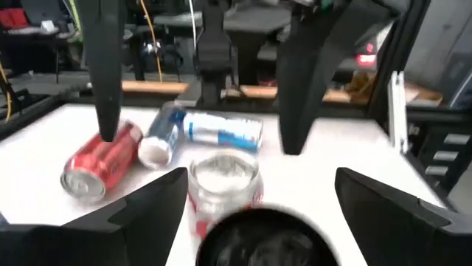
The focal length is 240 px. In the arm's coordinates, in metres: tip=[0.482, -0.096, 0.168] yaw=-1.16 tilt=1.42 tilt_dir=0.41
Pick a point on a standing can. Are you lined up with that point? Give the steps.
Standing can: at (224, 184)
Where the gripper would land if it went straight down: below the picture
Error right in the picture ≈ -0.019 m
Error up in the picture ≈ 0.050 m
Picture right, in the arm's axes = (cos(yaw), sin(yaw)) = (cos(-1.16), sin(-1.16)) = (0.399, -0.917)
Picture up, in the arm's axes = (-sin(yaw), cos(yaw)) = (0.917, 0.399)
Move = error right × picture right + error up × picture up = -0.019 × (0.399, -0.917) + 0.050 × (0.917, 0.399) = (0.038, 0.037) m
Target = tip + move = (0.482, -0.096) + (0.038, 0.037) = (0.520, -0.059) m
Length of the move = √(0.038² + 0.037²) = 0.053 m
Lined up (within 0.02 m)? 0.053 ≥ 0.02, so no
